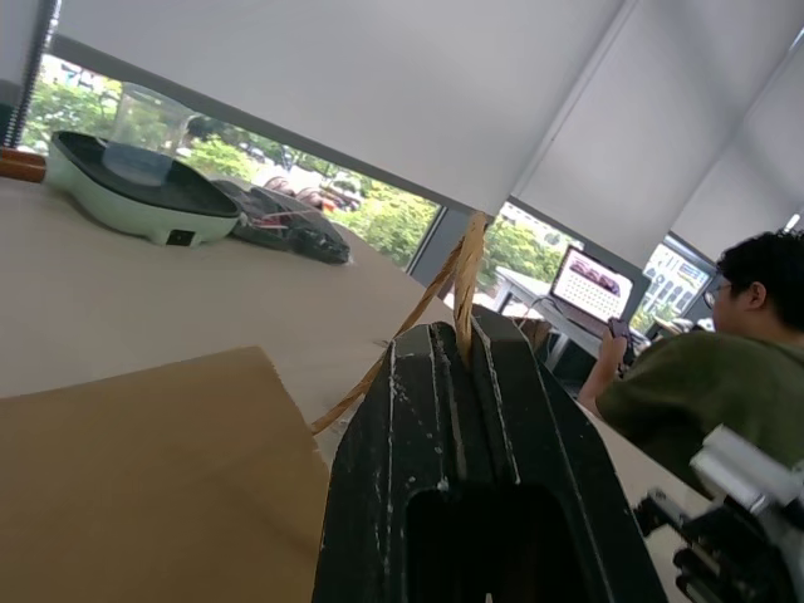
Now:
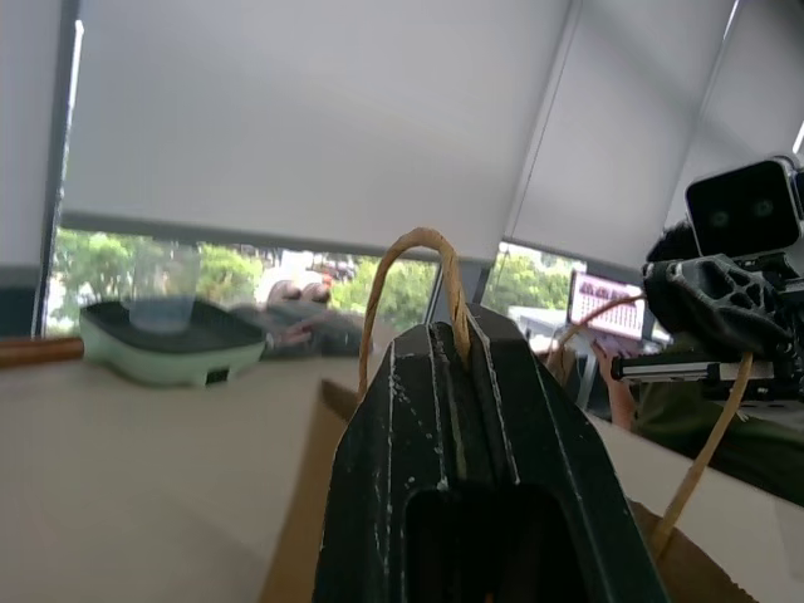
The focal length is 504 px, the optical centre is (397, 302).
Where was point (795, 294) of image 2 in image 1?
moved
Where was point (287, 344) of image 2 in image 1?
[260, 229]
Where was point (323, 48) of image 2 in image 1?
out of view
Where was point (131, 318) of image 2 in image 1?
[104, 158]
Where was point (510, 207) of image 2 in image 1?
[524, 167]
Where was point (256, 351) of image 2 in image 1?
[227, 225]
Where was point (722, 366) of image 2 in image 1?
moved
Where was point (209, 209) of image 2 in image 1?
[214, 79]
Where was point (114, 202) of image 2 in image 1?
[114, 43]
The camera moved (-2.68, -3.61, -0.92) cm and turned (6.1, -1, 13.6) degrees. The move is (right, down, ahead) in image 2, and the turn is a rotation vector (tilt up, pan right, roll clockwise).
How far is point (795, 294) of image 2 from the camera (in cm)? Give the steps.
Match in image 1: it moved, so can't triangulate
Estimated depth ≈ 18.0 cm
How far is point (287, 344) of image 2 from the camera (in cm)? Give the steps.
Match in image 1: (260, 229)
Lens distortion: small
With the camera's turn undone = (260, 229) rotated by (-6.1, 1, -13.6) degrees = (263, 316)
Disparity in y = 316 - 344 = -28 px
Pixels from centre = 316 - 302 = 14 px
Depth = (focal length × move down - pixels from centre × move ahead) / disparity = (504 × (-3.61) - 14 × (-0.92)) / (-28) = (-1819.44 - (-12.88)) / (-28) = -1806.56 / (-28) = 64.5 cm
